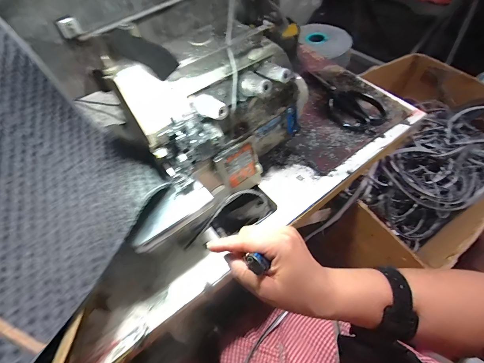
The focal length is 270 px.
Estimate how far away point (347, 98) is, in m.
0.568
